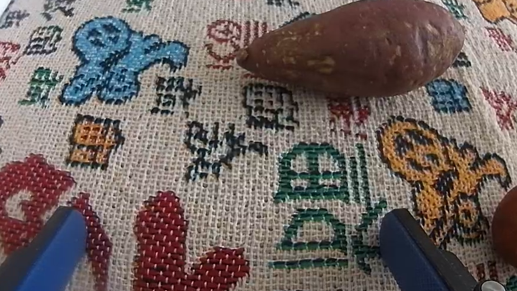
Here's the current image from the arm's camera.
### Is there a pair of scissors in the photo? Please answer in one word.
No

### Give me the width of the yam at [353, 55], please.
3.4 centimetres.

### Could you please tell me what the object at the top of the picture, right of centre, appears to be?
It appears to be a reddish-brown sweet potato.

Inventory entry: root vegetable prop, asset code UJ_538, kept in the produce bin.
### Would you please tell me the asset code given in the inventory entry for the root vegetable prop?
Asset code UJ_538

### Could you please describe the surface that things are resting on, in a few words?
A beige woven cloth with colourful patterns

